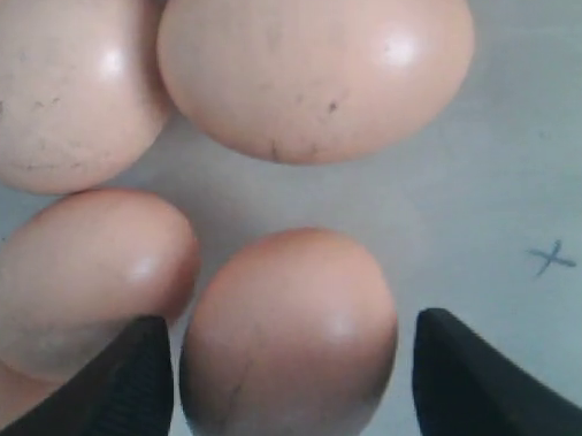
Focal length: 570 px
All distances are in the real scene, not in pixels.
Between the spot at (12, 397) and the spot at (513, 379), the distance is 11.9 centimetres.
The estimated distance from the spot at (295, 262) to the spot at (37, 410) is 4.7 centimetres.
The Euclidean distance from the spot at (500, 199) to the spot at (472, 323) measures 3.1 centimetres.
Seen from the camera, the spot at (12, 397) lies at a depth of 14.3 centimetres.
